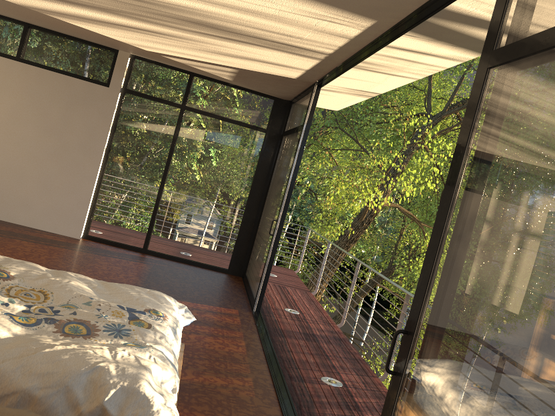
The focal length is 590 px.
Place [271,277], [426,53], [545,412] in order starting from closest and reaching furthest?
[545,412] → [426,53] → [271,277]

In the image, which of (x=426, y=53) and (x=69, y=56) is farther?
(x=69, y=56)

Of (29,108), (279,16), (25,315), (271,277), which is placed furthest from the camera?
(271,277)

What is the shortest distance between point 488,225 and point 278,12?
87.6 inches

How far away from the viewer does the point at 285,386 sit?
13.8 ft

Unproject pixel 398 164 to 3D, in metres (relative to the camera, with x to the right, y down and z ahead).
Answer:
(2.52, -0.91, 12.14)

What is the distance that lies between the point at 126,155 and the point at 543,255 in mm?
6902

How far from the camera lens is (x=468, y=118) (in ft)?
6.88

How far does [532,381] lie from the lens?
1374 millimetres

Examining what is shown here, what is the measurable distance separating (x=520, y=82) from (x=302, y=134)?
4378mm

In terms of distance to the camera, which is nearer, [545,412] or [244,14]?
[545,412]

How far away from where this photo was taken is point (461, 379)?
1.70m

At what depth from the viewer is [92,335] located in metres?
2.51

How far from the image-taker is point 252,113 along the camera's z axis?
7930mm

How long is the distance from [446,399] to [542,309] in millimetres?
499

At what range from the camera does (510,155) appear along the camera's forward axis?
1.74 meters

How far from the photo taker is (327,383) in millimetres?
4506

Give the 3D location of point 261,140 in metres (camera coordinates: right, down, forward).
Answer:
(-0.21, -0.91, 7.97)

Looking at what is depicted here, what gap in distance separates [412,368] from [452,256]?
1.37ft

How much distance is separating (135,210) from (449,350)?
6.51 meters

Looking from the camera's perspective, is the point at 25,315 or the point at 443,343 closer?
the point at 443,343

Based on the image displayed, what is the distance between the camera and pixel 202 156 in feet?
25.9

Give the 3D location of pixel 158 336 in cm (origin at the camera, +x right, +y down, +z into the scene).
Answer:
(-54, 58, 270)
